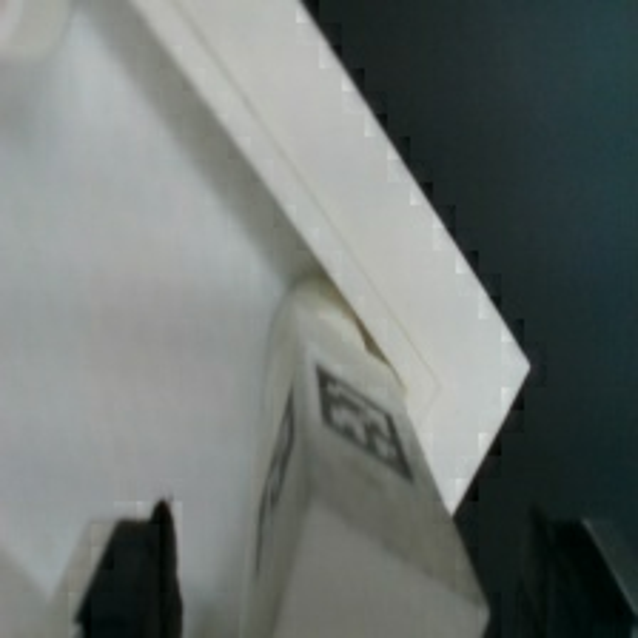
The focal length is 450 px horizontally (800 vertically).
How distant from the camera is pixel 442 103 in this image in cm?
15.3

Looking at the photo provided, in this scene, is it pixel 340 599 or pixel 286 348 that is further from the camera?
pixel 286 348

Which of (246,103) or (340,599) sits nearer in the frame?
(340,599)

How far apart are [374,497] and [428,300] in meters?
0.06

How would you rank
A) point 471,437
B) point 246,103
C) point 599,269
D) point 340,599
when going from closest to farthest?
point 340,599 → point 246,103 → point 471,437 → point 599,269

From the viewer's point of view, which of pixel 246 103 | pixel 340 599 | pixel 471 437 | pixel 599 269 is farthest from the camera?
pixel 599 269

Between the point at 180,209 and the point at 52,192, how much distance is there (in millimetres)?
41

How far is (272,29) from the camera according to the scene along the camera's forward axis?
0.394ft

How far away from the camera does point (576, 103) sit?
15.6 centimetres

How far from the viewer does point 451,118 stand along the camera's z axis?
0.15m

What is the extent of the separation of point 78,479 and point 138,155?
70mm

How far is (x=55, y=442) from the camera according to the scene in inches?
6.27

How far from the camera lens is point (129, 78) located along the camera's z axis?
0.14m

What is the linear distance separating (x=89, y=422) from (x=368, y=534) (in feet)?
0.41

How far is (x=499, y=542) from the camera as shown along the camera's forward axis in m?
0.18

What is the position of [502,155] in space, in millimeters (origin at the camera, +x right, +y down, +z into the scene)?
(62, -31, 157)

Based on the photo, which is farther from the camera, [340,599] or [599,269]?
[599,269]

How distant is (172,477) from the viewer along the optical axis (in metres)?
0.16

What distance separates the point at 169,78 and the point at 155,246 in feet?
0.10

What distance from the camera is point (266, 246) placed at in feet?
0.51

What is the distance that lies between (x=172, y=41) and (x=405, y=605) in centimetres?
9.6

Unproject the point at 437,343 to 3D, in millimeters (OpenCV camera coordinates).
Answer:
(35, 5, 137)

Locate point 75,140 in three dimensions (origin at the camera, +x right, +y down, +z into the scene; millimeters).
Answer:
(-79, -31, 145)
